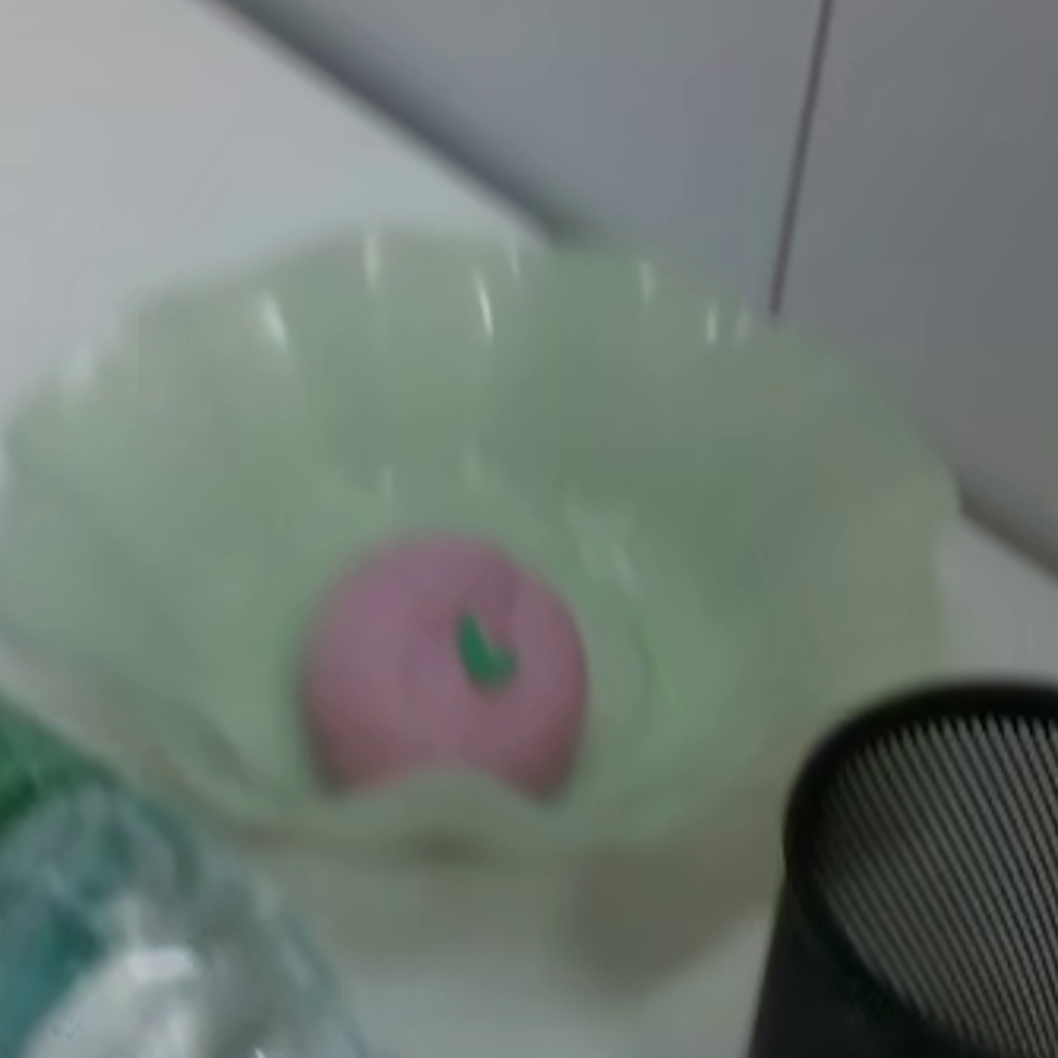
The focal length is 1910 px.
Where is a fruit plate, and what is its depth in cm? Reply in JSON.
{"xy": [734, 516], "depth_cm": 48.3}
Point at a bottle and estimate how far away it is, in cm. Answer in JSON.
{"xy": [86, 958], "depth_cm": 33.4}
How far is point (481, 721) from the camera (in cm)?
39.8
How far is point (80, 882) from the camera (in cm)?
34.0
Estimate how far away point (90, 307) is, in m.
0.58
